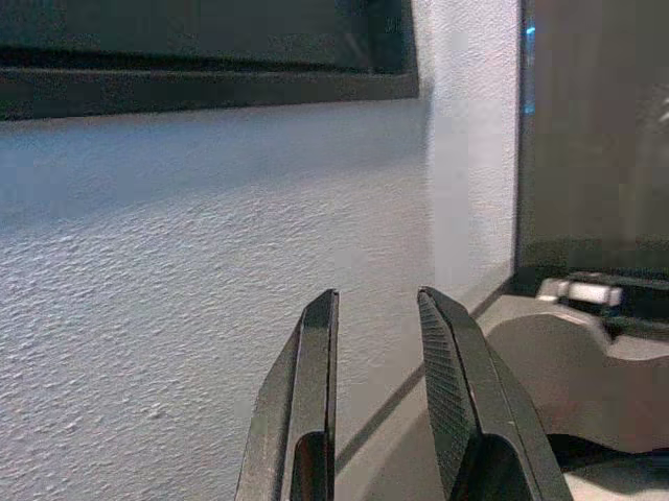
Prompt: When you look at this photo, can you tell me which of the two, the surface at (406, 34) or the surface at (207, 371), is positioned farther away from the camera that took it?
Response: The surface at (406, 34)

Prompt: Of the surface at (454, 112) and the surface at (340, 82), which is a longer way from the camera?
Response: The surface at (454, 112)

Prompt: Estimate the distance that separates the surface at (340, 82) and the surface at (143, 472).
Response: 0.334 meters

